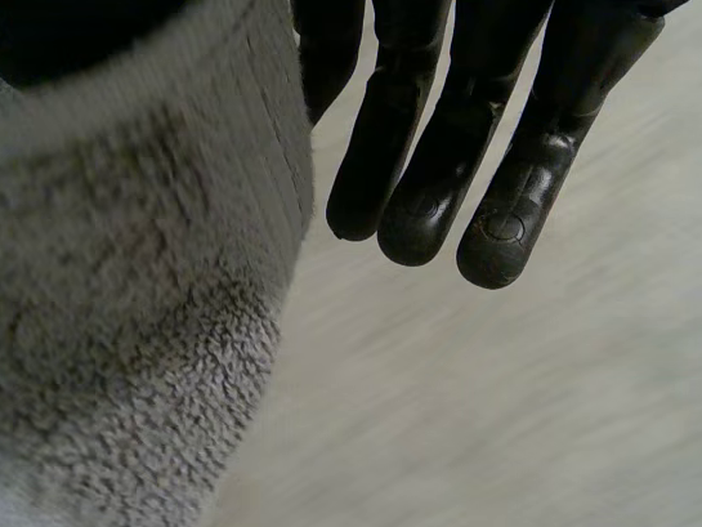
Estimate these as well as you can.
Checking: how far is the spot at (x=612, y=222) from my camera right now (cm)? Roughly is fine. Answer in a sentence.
Its depth is about 54 centimetres.
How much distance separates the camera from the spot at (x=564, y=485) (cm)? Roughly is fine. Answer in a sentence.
It's roughly 51 centimetres from the lens.
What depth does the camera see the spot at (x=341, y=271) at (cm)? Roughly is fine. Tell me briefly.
Around 54 centimetres.
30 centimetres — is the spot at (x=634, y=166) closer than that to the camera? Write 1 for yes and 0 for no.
0
